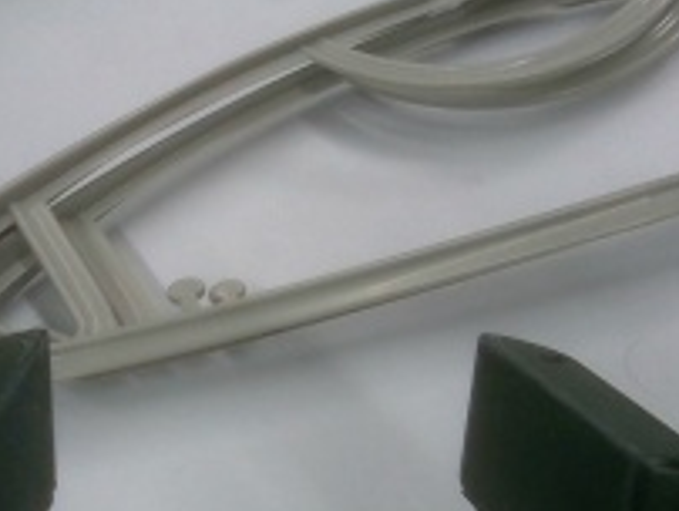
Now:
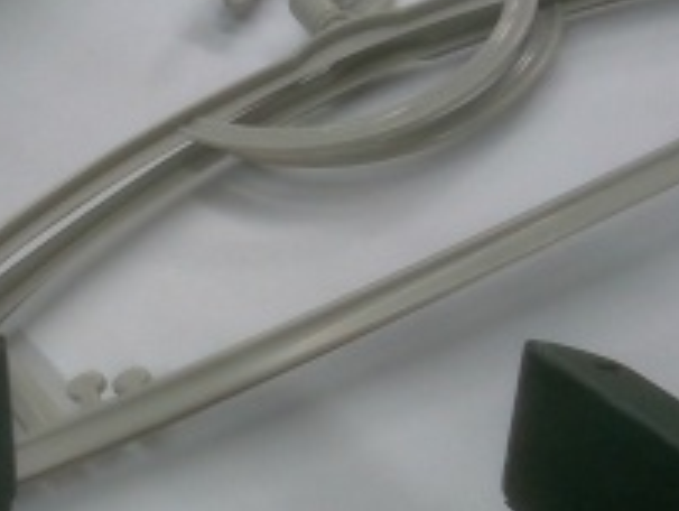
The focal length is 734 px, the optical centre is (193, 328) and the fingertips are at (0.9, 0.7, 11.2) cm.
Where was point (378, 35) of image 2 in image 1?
out of view
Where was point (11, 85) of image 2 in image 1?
out of view
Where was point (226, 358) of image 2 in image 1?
[308, 289]
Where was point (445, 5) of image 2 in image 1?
out of view
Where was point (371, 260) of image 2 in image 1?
[473, 207]
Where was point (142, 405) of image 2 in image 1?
[232, 318]
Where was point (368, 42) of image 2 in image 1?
out of view
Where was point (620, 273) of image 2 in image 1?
out of view
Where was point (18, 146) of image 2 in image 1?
[130, 41]
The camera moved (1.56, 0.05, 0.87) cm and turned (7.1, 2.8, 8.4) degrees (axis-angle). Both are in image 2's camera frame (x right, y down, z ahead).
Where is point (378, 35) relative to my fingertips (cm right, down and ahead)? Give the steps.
In image 1: out of view, so can't triangulate
Depth by eye ~ 23.9 cm
Right of the camera = (x - centre x) * depth / focal length = (378 - 193) * 23.9 / 734 = 6.0 cm
Down from the camera = (y - centre y) * depth / focal length = (35 - 328) * 23.9 / 734 = -9.5 cm
Offset = (right, down, depth) - fingertips = (6.0, -9.5, 23.9) - (0.9, 0.7, 11.2) = (5.1, -10.2, 12.7) cm
If I closed now, would that point be between the fingertips? no
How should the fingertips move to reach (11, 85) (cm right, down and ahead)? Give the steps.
In image 1: out of view, so can't triangulate
Depth by eye ~ 30.2 cm
Right of the camera = (x - centre x) * depth / focal length = (11 - 193) * 30.2 / 734 = -7.5 cm
Down from the camera = (y - centre y) * depth / focal length = (85 - 328) * 30.2 / 734 = -10.0 cm
Offset = (right, down, depth) - fingertips = (-7.5, -10.0, 30.2) - (0.9, 0.7, 11.2) = (-8.4, -10.7, 19.0) cm
If I closed now, would that point be between the fingertips? no
